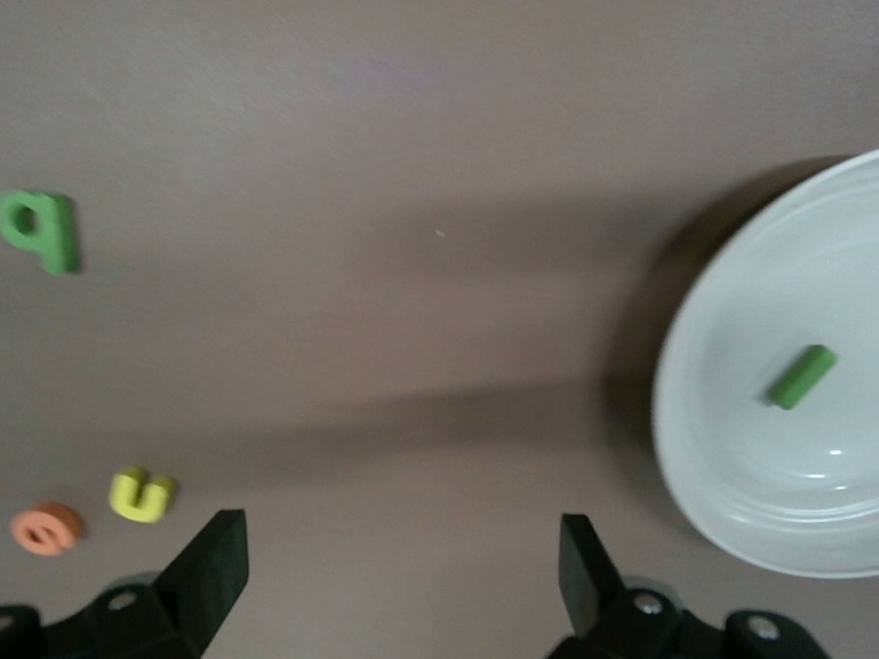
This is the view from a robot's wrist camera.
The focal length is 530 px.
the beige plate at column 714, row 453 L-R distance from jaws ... Right 138 mm.
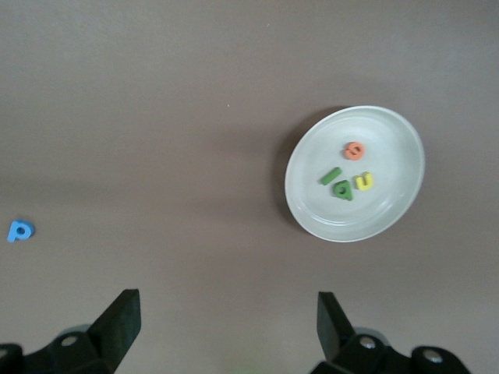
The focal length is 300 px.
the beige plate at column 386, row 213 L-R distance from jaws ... Right 217 mm.
